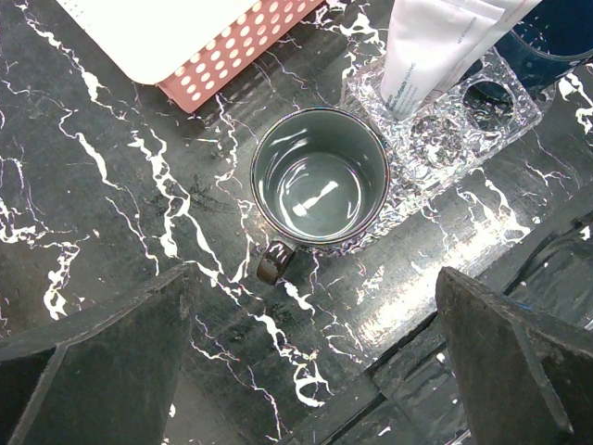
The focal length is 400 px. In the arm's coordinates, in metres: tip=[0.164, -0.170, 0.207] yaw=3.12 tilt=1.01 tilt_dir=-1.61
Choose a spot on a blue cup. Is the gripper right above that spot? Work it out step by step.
Blue cup: pixel (565, 36)
Where the gripper would land: (313, 276)
Gap right in the picture ≈ 0.210 m
Gap up in the picture ≈ 0.201 m
Picture right, in the arm's axes = (cos(yaw), sin(yaw)) = (cos(3.12), sin(3.12)) = (-1.000, 0.022)
Picture up, in the arm's axes = (-sin(yaw), cos(yaw)) = (-0.022, -1.000)
Move = gap right × picture right + gap up × picture up = 0.210 × (-1.000, 0.022) + 0.201 × (-0.022, -1.000) = (-0.214, -0.196) m
Target = tip + move = (0.164, -0.170) + (-0.214, -0.196) = (-0.050, -0.366) m
Distance to move = √((-0.214)² + (-0.196)²) = 0.290 m
Lined up (within 0.02 m)? 0.290 ≥ 0.02, so no
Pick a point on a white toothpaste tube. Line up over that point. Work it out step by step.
White toothpaste tube: pixel (440, 28)
Where the gripper would land: (313, 276)
Gap right in the picture ≈ 0.061 m
Gap up in the picture ≈ 0.122 m
Picture right, in the arm's axes = (cos(yaw), sin(yaw)) = (cos(3.12), sin(3.12)) = (-1.000, 0.022)
Picture up, in the arm's axes = (-sin(yaw), cos(yaw)) = (-0.022, -1.000)
Move = gap right × picture right + gap up × picture up = 0.061 × (-1.000, 0.022) + 0.122 × (-0.022, -1.000) = (-0.064, -0.121) m
Target = tip + move = (0.164, -0.170) + (-0.064, -0.121) = (0.100, -0.291) m
Distance to move = √((-0.064)² + (-0.121)²) = 0.137 m
Lined up before the move (within 0.02 m)? 0.137 ≥ 0.02, so no
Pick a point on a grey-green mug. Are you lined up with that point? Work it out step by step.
Grey-green mug: pixel (320, 167)
Where the gripper would land: (313, 276)
Gap right in the picture ≈ 0.005 m
Gap up in the picture ≈ 0.092 m
Picture right, in the arm's axes = (cos(yaw), sin(yaw)) = (cos(3.12), sin(3.12)) = (-1.000, 0.022)
Picture up, in the arm's axes = (-sin(yaw), cos(yaw)) = (-0.022, -1.000)
Move = gap right × picture right + gap up × picture up = 0.005 × (-1.000, 0.022) + 0.092 × (-0.022, -1.000) = (-0.007, -0.092) m
Target = tip + move = (0.164, -0.170) + (-0.007, -0.092) = (0.157, -0.262) m
Distance to move = √((-0.007)² + (-0.092)²) = 0.092 m
Lined up (within 0.02 m)? 0.092 ≥ 0.02, so no
